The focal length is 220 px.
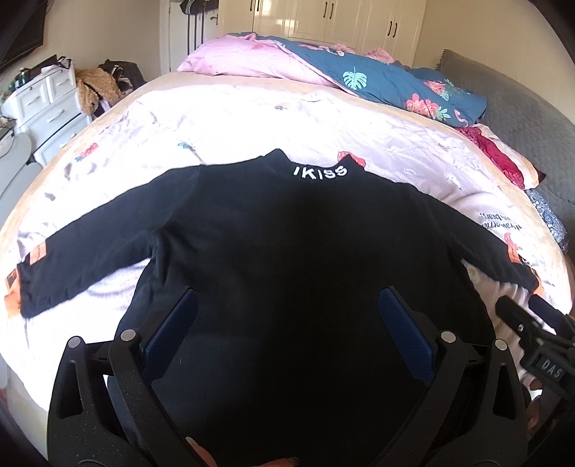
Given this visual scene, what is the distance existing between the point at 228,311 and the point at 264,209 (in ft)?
0.456

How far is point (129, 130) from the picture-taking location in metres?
0.400

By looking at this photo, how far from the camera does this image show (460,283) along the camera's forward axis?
224mm

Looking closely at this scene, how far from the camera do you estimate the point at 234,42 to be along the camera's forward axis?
86.4 cm

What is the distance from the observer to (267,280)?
21.4cm

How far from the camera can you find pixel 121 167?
0.297 meters

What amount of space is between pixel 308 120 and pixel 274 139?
0.153 metres

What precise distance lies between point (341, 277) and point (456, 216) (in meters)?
0.289

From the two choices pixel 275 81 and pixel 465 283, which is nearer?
pixel 465 283

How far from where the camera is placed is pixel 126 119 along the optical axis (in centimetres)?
44.8

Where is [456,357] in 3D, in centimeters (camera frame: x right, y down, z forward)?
(5.9, 4.5, 5.0)

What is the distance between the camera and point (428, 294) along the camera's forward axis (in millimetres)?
214

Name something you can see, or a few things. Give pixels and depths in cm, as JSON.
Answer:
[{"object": "bed", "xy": [252, 119], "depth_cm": 46.4}]

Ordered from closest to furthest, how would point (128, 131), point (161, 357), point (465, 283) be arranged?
point (161, 357), point (465, 283), point (128, 131)

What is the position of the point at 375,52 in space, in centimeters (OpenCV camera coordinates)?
(57.9, -116.6, 102.8)

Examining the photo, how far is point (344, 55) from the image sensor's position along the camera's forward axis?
822 mm

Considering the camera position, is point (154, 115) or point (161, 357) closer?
point (161, 357)

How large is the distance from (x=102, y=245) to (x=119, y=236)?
0.028 m
